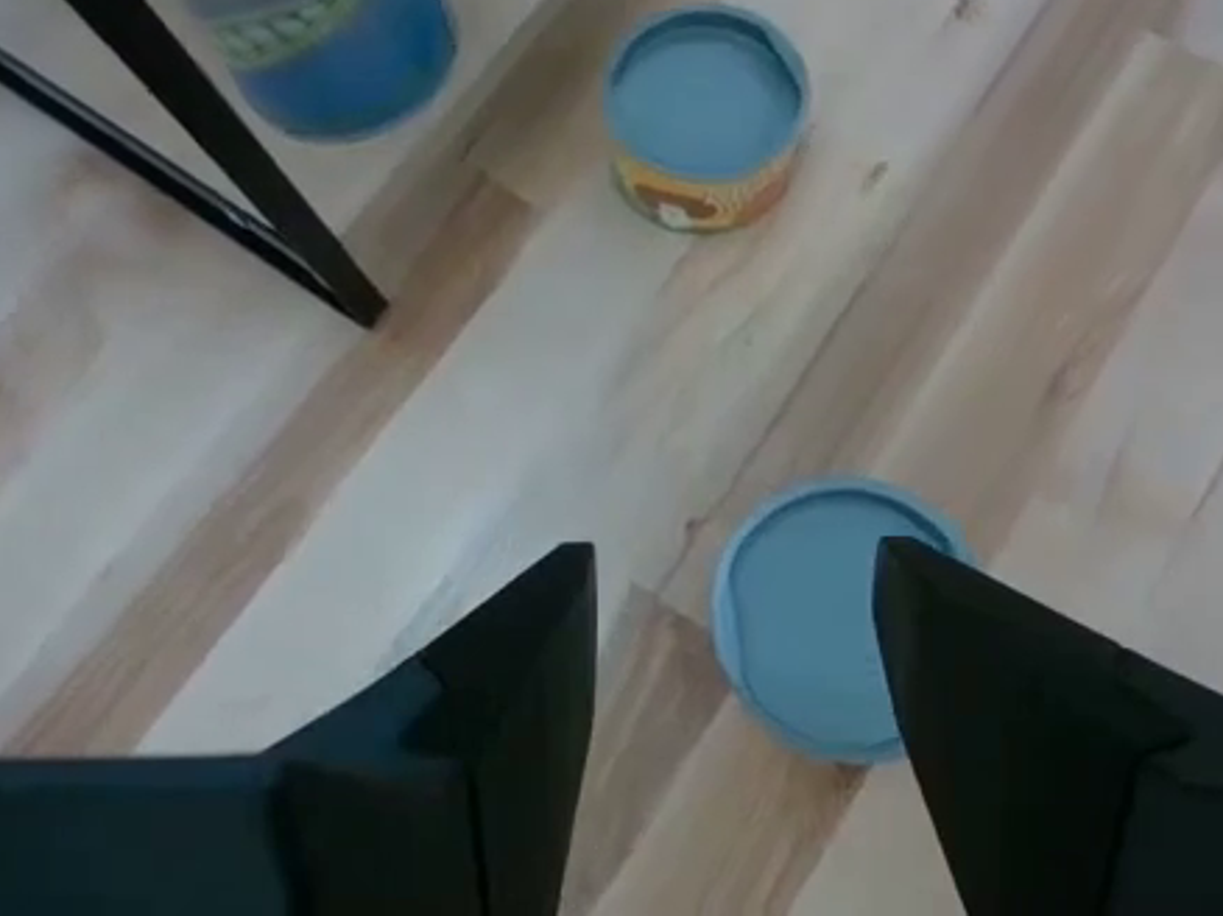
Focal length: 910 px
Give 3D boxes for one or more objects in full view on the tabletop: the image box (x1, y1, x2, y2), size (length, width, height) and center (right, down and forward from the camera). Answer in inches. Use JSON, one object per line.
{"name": "small can", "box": [603, 3, 810, 232], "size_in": [2.6, 2.4, 1.3], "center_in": [1.2, -4.2, 11.4]}

